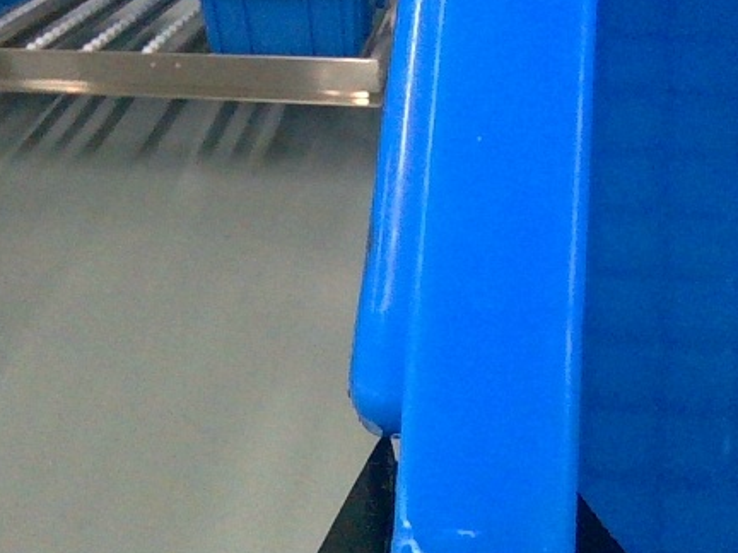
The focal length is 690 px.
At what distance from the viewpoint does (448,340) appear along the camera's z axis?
64mm

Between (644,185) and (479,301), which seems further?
(644,185)

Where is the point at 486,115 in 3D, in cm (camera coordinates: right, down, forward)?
(1.1, -1.6, 6.7)

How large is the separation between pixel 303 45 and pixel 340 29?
0.09 m

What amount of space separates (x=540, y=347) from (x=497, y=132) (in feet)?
0.07

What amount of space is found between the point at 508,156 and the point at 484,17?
1.5 cm

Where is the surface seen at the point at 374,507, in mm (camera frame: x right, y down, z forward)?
(1, 27, 79)

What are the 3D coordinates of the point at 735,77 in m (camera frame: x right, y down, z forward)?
(0.122, -0.067, 0.228)

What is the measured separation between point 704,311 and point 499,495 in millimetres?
177

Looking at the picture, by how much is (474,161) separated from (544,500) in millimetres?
32

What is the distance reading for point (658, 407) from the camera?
20.6 centimetres

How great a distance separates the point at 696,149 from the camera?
0.22m

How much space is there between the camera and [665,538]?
196 millimetres

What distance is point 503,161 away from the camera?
0.216ft

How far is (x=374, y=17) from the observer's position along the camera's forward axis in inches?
58.66

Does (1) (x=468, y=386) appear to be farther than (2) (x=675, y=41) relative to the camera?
No

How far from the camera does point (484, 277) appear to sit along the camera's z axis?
0.06m

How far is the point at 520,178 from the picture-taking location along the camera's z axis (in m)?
0.07

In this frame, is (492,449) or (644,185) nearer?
(492,449)

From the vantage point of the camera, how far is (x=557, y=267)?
0.208ft
